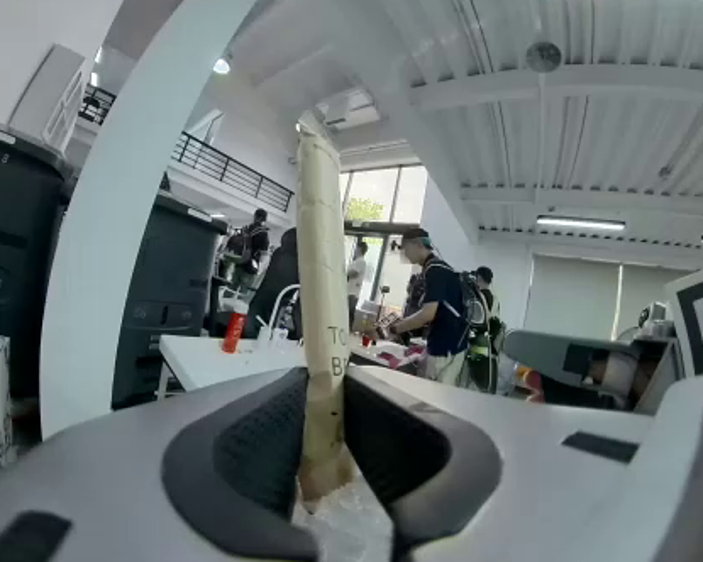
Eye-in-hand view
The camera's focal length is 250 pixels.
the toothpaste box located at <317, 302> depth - 0.11 m.
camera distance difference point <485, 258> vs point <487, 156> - 2.19 m.
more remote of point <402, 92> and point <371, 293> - Point <371, 293>.
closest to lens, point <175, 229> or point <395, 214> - Point <175, 229>.
